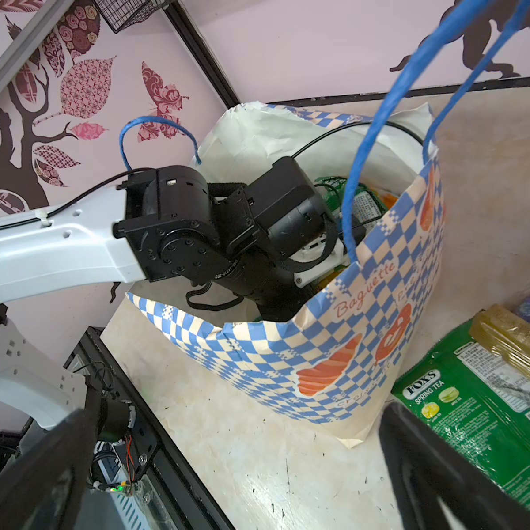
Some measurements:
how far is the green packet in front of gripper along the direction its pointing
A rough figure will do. 0.13 m.
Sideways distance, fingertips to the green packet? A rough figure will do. 0.23 m right.
